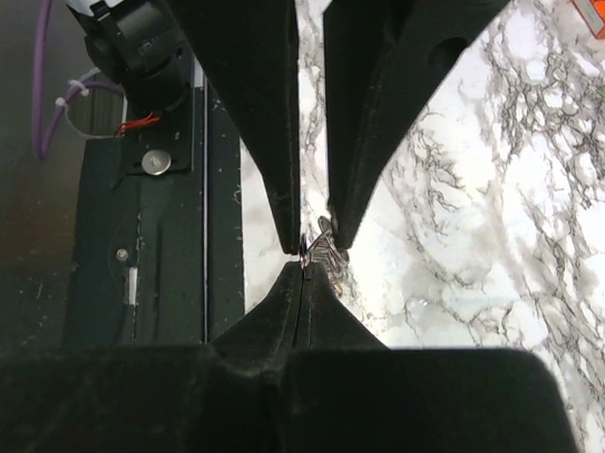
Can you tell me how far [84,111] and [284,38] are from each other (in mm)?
491

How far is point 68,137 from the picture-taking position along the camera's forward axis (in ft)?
1.57

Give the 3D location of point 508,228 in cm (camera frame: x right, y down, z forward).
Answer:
(20.7, 0.2, 42.8)

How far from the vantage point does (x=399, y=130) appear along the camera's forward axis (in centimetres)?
10.2

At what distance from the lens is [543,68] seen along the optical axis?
500 mm

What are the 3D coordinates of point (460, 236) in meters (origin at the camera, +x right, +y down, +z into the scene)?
(0.157, 0.010, 0.426)

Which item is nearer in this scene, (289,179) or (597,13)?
(289,179)

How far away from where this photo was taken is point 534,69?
1.639 feet

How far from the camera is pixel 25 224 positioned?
0.44 m

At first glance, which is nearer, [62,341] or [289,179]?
[289,179]

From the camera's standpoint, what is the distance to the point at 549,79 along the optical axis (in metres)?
0.49

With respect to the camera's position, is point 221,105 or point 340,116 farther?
point 221,105

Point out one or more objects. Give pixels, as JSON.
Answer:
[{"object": "keys", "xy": [323, 245]}]

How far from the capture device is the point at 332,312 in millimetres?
100

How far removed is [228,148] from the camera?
1.563 ft

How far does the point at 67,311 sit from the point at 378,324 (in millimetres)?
284

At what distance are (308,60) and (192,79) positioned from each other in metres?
0.14

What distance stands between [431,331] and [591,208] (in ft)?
0.71
